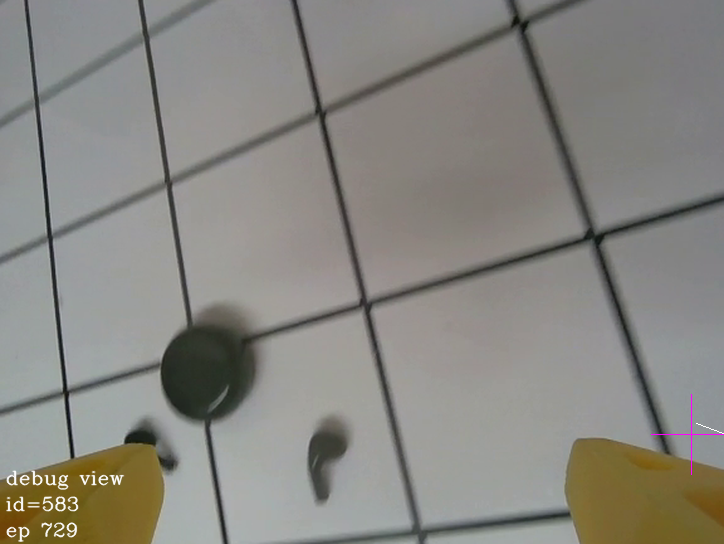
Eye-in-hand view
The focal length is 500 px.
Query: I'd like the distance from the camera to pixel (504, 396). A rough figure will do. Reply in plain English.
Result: Somewhere near 202 millimetres.
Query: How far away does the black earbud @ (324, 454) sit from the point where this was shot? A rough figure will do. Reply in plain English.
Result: I'd say 222 millimetres.
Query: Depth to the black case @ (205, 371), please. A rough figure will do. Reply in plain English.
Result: It's roughly 240 millimetres from the lens.
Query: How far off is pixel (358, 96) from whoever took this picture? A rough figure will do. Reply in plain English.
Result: 245 millimetres or so.
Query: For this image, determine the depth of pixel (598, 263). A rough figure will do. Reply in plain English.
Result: 196 millimetres from the camera.
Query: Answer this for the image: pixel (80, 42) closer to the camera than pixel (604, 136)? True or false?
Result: False.
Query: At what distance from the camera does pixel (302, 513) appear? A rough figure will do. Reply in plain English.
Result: 226 millimetres or so.
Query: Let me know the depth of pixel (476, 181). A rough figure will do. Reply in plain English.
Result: Roughly 218 millimetres.
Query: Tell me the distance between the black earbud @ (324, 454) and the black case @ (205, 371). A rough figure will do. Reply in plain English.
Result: Approximately 71 millimetres.
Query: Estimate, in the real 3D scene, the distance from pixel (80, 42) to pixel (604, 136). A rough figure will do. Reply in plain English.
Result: ~328 millimetres
